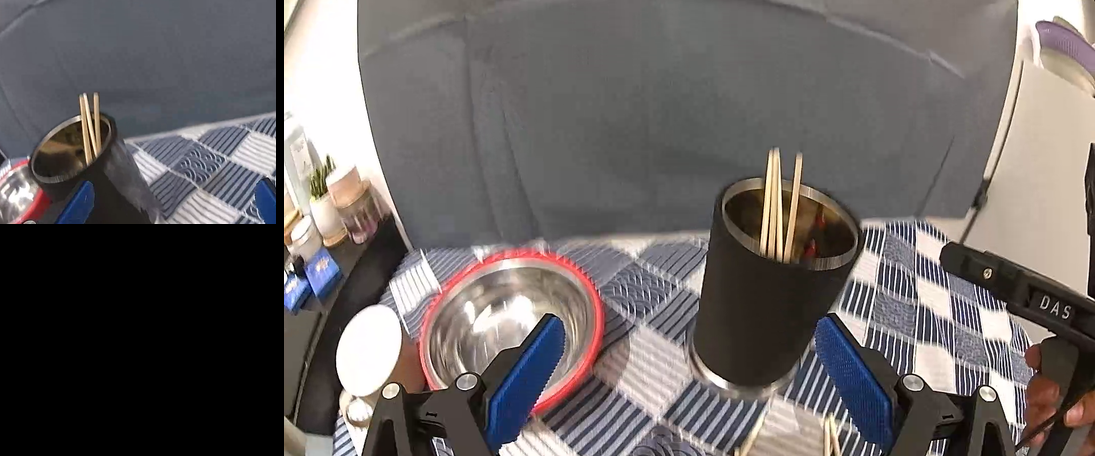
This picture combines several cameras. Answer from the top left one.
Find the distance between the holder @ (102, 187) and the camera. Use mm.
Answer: 187 mm.
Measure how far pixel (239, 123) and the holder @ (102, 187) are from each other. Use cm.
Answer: 30 cm.
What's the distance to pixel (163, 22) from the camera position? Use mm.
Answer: 302 mm.
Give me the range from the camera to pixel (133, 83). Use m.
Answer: 0.37 m.
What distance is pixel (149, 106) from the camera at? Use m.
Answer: 0.39 m.
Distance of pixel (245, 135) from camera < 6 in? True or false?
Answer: False.
